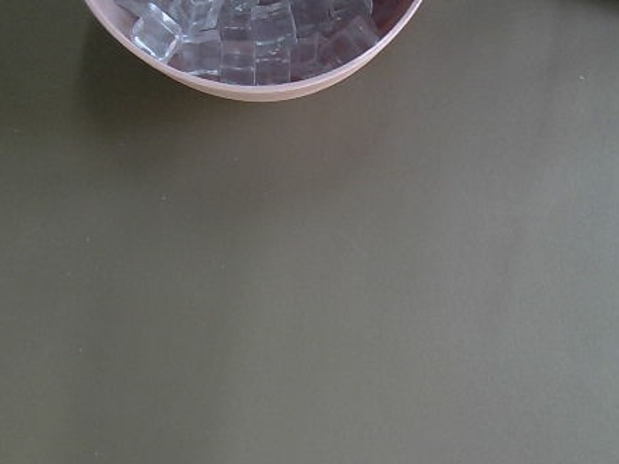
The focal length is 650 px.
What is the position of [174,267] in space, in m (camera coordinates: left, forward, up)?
(0.085, 0.412, -0.022)

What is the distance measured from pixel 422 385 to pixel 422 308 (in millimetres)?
49

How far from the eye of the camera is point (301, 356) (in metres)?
0.405

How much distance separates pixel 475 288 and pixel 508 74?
5.61 inches

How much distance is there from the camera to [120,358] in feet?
1.327

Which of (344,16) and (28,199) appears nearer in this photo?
(344,16)

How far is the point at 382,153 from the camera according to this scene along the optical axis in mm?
422

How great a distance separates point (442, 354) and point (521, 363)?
0.051 meters

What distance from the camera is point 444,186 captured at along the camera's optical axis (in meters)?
0.419

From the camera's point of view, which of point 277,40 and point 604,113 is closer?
point 277,40

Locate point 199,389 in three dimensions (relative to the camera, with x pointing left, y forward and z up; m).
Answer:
(0.068, 0.402, -0.098)

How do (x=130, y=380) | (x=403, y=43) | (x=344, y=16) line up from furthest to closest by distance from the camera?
(x=403, y=43)
(x=130, y=380)
(x=344, y=16)

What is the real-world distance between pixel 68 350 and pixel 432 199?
0.247 m

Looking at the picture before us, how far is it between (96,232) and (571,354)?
31.0 cm

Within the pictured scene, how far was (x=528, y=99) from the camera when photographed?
42.7 centimetres

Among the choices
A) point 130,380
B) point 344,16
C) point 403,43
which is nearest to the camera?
point 344,16

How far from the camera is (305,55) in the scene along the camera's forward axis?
0.369m

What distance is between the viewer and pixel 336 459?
1.303 feet

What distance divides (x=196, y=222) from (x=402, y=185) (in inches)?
5.24

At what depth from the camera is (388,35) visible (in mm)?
337

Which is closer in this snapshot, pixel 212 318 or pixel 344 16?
pixel 344 16

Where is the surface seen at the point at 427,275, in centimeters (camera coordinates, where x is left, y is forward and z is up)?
(-7.5, 41.2, -2.8)

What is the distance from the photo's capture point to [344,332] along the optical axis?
407 mm
